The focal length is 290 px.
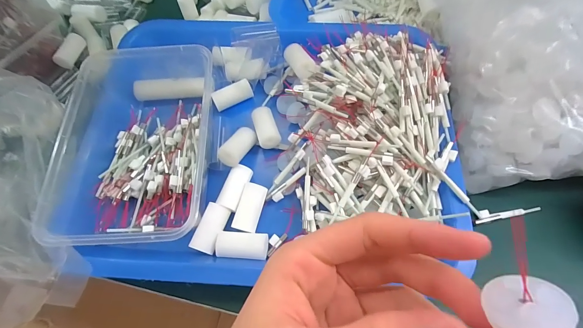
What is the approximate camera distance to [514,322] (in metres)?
0.081

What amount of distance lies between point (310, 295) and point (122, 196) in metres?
0.205

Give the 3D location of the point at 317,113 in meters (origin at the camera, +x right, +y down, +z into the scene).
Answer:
(0.024, -0.045, 0.266)

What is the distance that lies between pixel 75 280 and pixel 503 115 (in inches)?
13.66

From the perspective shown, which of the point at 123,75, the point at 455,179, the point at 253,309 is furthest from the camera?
the point at 123,75

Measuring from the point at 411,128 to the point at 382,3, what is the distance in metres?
0.211

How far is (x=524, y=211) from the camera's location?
0.828 ft

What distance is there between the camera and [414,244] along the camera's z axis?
0.109 metres

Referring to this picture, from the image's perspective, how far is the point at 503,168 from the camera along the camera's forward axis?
24.0cm

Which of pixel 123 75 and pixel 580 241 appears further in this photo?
pixel 123 75

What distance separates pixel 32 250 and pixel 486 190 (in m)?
0.372

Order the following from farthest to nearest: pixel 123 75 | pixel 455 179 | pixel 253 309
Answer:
1. pixel 123 75
2. pixel 455 179
3. pixel 253 309

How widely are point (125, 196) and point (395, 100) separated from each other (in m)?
0.253

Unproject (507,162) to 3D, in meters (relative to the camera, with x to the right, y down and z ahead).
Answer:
(0.180, -0.001, 0.244)

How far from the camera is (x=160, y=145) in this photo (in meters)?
0.275

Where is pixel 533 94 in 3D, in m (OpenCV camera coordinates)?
(0.186, -0.053, 0.226)

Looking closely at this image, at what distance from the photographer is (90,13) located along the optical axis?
0.382 m

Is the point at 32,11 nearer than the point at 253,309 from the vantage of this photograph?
No

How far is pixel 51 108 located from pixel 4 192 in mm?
82

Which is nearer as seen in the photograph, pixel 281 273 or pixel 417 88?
pixel 281 273

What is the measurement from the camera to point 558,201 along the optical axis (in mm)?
256

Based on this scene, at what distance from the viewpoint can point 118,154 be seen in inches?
10.56

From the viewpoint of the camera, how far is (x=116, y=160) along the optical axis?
0.875 feet
